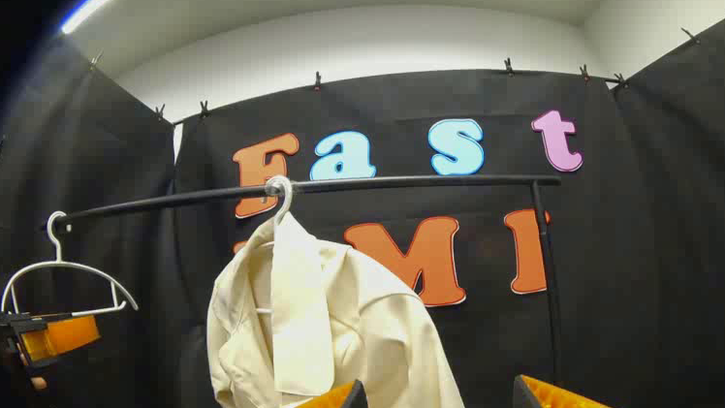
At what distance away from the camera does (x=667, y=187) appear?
765 mm

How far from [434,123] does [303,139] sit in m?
0.528

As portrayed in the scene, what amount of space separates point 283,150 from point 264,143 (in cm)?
11.5

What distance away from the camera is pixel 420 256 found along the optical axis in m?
0.989

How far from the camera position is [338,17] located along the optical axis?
78.30 inches

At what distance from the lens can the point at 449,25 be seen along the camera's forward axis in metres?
2.161

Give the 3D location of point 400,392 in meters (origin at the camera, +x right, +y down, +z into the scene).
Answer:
(0.030, 0.221, 0.266)

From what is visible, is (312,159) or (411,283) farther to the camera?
(312,159)

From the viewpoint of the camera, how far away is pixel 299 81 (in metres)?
1.450

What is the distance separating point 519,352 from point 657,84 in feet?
4.750

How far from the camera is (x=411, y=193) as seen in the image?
1.069 m

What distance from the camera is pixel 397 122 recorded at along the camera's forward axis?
118.9cm

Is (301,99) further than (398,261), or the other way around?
(301,99)

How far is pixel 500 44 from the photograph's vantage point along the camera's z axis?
2.081 metres

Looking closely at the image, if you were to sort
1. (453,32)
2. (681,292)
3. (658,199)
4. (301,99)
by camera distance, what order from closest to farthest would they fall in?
(681,292), (658,199), (301,99), (453,32)

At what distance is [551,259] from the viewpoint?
1.408 ft

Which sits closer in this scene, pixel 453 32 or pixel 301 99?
pixel 301 99

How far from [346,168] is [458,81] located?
655 mm

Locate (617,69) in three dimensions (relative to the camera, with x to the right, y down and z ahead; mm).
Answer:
(2090, -1487, 1788)

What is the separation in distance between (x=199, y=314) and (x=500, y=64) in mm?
1923

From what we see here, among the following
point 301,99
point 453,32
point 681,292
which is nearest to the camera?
point 681,292

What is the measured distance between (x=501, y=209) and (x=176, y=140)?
1.575 metres

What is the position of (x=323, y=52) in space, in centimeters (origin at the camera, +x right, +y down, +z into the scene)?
(-32.5, -117.4, 189.4)
